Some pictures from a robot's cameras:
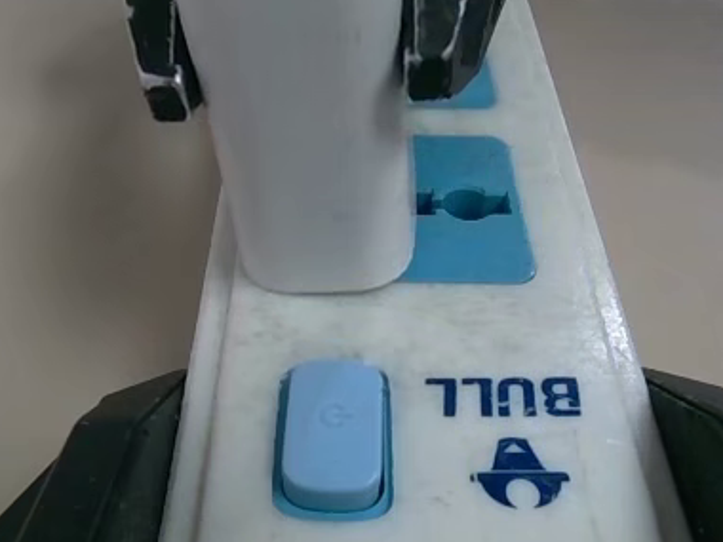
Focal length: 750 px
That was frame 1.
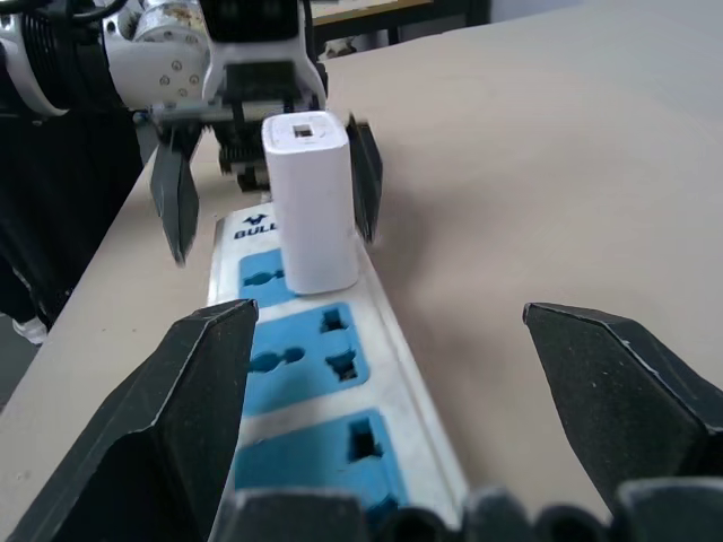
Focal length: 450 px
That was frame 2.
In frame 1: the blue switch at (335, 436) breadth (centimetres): 1.2
